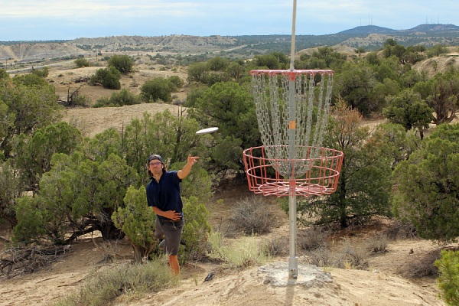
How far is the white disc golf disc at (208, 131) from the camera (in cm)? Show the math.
Endpoints: (195, 133), (218, 128)
True size ≈ 22.8 cm
Apparent size = √((218 - 195)² + (133 - 128)²) = 24 px
Focal length ≈ 520 px
Distance = focal length · true size / apparent size = 520 · 22.8 / 24 = 494.0 cm
